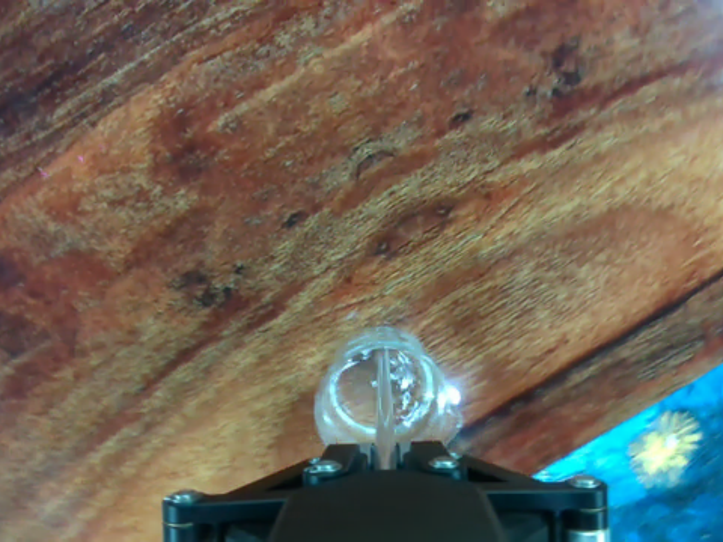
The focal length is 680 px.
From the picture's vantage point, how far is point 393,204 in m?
0.528

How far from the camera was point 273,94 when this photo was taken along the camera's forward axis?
1.718 ft

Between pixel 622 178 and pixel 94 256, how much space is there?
41.2cm

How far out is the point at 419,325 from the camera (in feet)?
1.747

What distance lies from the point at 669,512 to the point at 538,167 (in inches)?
11.73

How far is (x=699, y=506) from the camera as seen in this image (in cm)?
54.0

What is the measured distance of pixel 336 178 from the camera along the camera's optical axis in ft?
1.728

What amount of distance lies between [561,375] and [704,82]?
25.3cm

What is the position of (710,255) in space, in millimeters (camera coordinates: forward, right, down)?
(527, 275, -12)

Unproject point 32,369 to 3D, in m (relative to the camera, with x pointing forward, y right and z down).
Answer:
(0.535, -0.253, 0.076)

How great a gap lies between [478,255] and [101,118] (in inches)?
12.00

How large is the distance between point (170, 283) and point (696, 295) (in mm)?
412

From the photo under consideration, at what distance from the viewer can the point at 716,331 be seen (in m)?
0.531

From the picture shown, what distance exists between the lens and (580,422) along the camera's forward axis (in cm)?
53.6

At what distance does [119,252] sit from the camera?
0.531 m

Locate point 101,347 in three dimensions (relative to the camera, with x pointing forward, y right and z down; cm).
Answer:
(53.4, -20.0, 5.9)

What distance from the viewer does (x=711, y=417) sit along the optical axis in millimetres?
535

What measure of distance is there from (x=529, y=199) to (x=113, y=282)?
0.327 m
